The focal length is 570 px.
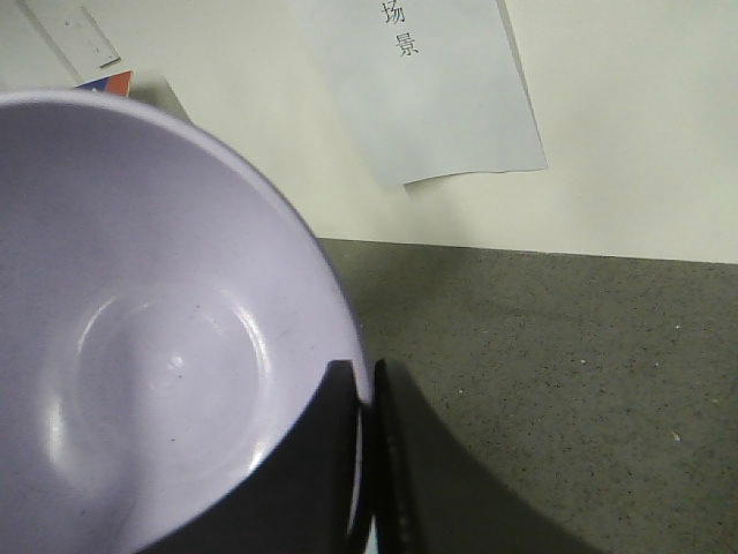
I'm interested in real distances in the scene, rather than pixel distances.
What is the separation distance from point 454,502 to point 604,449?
41.2 centimetres

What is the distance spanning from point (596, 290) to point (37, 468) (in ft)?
1.66

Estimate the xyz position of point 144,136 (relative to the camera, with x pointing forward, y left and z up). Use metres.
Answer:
(0.127, 0.049, 0.025)

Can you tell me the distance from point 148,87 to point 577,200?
26.31 inches

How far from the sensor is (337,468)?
7.6cm

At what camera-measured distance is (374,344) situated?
25.20 inches

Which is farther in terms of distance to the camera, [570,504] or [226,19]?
[226,19]

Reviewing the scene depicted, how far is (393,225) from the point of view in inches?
29.97

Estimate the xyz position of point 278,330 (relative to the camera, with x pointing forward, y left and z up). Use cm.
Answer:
(15.6, 2.4, -2.1)

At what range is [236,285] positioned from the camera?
0.16m

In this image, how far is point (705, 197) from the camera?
1.578 feet

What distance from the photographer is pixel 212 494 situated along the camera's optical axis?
156 millimetres

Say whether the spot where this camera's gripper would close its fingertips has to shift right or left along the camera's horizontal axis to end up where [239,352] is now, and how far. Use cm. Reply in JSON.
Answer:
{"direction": "left", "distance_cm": 3.7}

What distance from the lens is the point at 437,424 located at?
0.09 metres

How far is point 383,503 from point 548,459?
1.286 feet

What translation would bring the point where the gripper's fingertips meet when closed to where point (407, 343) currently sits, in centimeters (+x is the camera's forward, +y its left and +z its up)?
(49.6, -4.4, -6.8)

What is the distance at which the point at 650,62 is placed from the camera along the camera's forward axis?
1.422ft

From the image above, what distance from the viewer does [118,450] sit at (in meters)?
0.16

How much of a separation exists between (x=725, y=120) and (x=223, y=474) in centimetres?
44.2

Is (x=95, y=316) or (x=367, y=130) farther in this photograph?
(x=367, y=130)

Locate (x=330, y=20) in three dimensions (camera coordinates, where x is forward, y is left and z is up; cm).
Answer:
(55.9, 3.6, 22.6)

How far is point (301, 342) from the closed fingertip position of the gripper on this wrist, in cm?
3.6

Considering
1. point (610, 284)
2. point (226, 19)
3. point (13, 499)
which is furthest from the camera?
point (226, 19)

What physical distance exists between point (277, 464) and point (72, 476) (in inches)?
4.46

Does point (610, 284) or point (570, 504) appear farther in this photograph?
point (610, 284)

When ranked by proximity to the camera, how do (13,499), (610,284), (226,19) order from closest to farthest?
(13,499) → (610,284) → (226,19)

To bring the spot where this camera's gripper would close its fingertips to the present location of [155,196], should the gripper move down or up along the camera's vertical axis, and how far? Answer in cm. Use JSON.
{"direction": "up", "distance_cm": 4.4}
